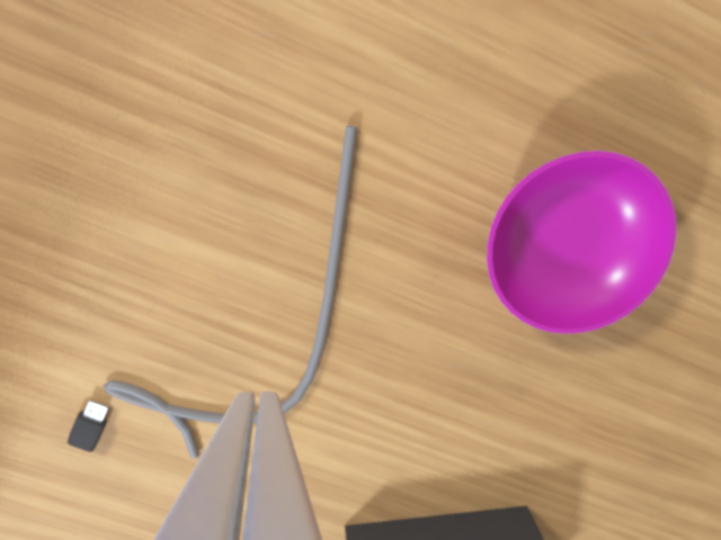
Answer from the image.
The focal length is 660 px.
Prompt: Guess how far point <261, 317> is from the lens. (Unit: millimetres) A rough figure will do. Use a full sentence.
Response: Seen from the camera, point <261, 317> lies at a depth of 399 millimetres.

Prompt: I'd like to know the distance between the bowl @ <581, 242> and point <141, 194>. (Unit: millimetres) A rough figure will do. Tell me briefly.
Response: Going straight from the bowl @ <581, 242> to point <141, 194> covers 259 millimetres.

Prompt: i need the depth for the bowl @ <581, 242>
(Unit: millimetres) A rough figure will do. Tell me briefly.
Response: The depth of the bowl @ <581, 242> is 399 millimetres.

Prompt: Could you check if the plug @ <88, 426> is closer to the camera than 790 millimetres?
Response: yes

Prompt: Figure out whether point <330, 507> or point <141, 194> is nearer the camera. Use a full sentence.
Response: The nearer to the camera, of point <141, 194> and point <330, 507>, is point <141, 194>.

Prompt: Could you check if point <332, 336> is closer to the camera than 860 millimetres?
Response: yes

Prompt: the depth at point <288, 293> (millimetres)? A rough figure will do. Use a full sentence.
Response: The distance from the camera to point <288, 293> comes out to 395 millimetres.

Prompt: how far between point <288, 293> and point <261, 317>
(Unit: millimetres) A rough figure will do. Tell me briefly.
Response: From point <288, 293> to point <261, 317> it is 23 millimetres.

